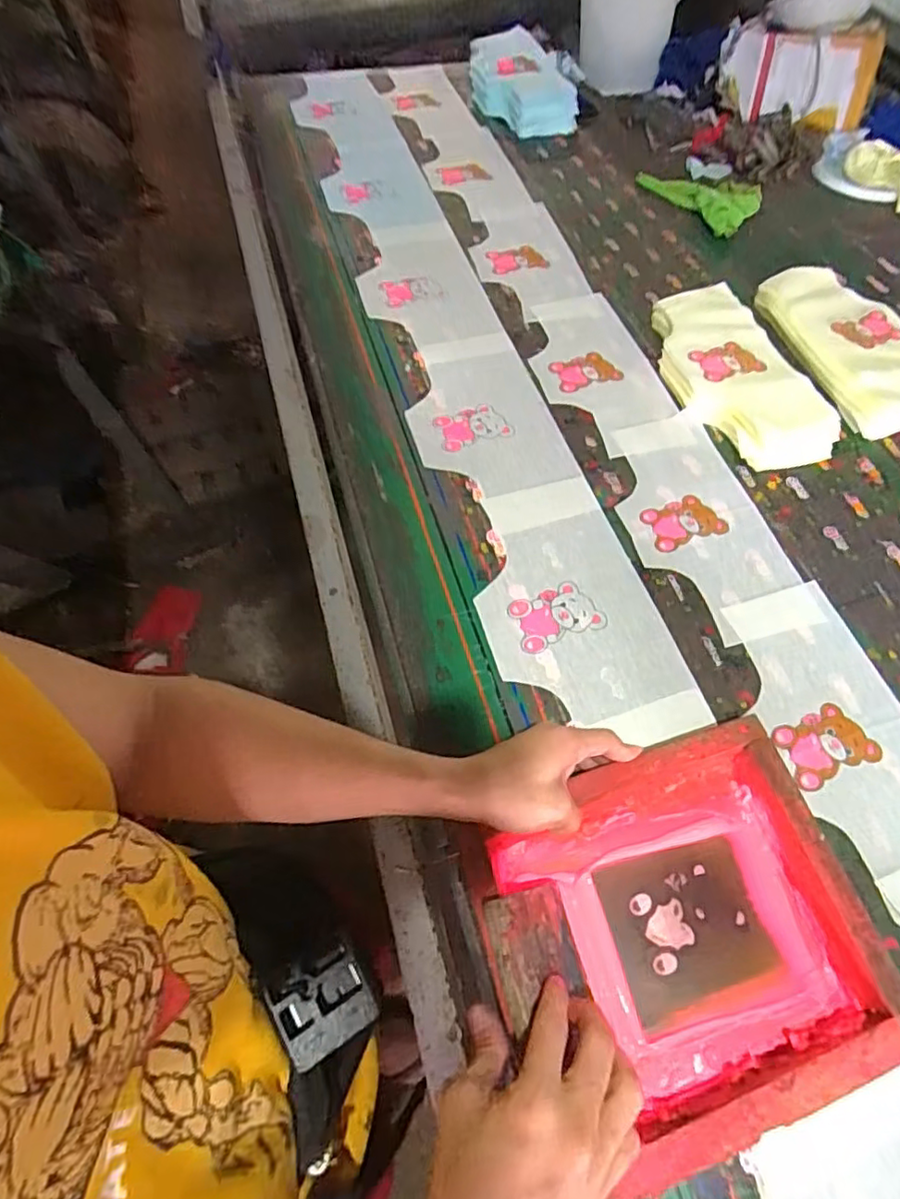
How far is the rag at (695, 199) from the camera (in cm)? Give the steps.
Endpoints: (636, 184), (762, 196)
Real size ≈ 22.1 cm
Apparent size = √((762 − 636)² + (196 − 184)²) = 127 px
Focal length ≈ 600 px
Distance from the camera = focal length × real size ÷ apparent size = 600 × 22.1 ÷ 127 = 104.4 cm
